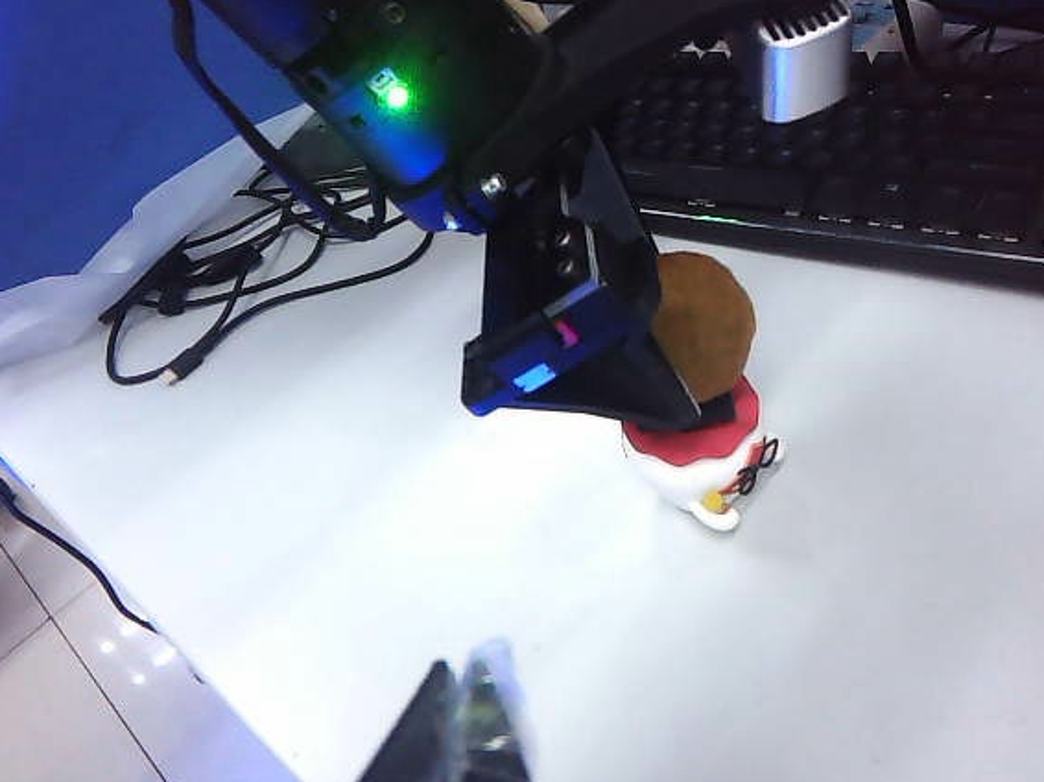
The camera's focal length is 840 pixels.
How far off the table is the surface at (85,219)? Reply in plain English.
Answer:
Its height is 5.0 cm.
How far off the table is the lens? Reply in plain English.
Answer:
The camera is at 27.8 cm.
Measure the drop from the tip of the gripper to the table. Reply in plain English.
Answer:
The drop is 19.1 cm.
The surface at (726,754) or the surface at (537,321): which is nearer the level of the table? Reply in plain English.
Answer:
The surface at (726,754) is lower.
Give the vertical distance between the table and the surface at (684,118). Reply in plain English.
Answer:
Its height is 3.9 cm.
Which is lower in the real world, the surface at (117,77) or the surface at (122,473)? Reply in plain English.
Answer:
The surface at (122,473) is lower.
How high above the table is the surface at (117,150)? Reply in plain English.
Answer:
It's 7.9 cm up.
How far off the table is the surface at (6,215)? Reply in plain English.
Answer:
It's 7.8 cm up.
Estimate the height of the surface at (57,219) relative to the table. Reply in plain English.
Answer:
It's 6.0 cm up.
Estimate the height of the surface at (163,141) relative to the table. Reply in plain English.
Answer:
Its height is 7.0 cm.
